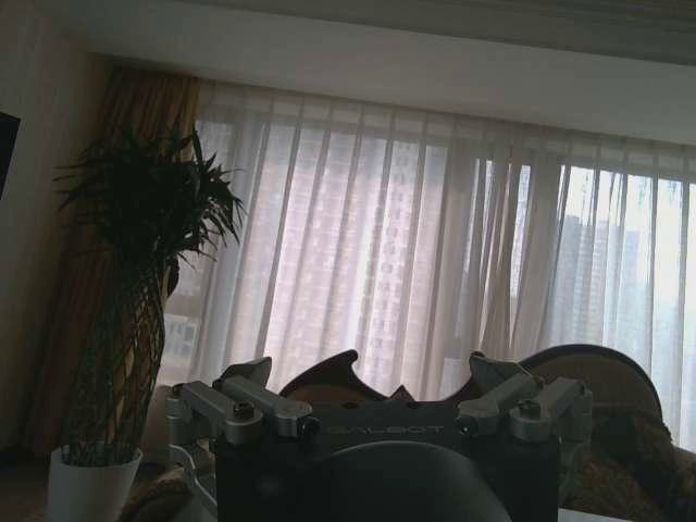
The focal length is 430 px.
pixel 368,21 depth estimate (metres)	1.75
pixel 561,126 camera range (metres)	2.40
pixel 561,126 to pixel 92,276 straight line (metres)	2.75
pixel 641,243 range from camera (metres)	2.51
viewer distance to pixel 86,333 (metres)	2.30
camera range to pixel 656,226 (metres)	2.52
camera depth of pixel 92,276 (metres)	2.36
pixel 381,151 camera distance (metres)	2.59
